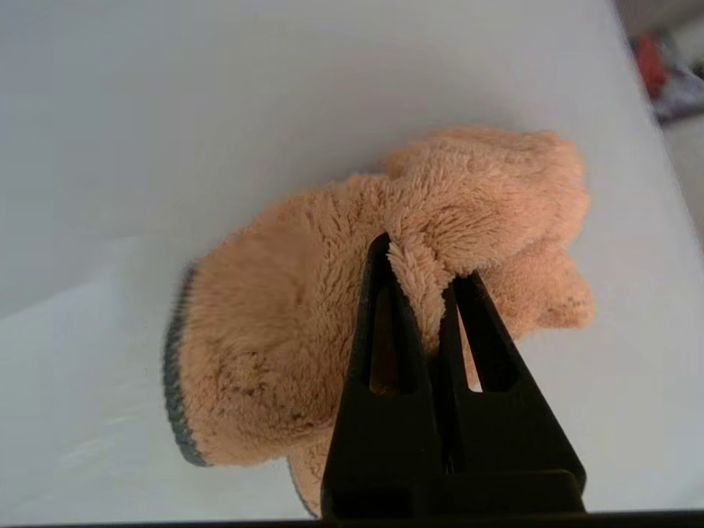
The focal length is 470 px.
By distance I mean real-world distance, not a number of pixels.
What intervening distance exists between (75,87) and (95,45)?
0.060 feet

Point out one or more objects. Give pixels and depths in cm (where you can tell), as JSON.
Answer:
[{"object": "counter", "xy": [96, 132], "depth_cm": 19.2}, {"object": "towel", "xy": [313, 293]}]

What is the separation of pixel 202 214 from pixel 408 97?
3.97 inches

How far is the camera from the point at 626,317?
0.229 m

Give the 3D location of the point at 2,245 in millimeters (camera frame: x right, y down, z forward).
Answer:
(-135, -7, 190)

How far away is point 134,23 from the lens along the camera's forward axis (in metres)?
0.191

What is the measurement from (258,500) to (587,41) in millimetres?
261

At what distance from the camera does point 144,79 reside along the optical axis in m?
0.193

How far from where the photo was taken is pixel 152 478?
20.4 cm

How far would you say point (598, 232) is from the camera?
0.224 meters

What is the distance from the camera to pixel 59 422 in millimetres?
197

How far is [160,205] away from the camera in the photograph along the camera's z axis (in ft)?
0.643

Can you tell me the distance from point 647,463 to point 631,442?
0.61 inches

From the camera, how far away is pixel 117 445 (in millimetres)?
200

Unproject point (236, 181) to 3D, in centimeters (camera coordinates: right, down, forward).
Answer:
(-4.7, -3.4, 19.9)
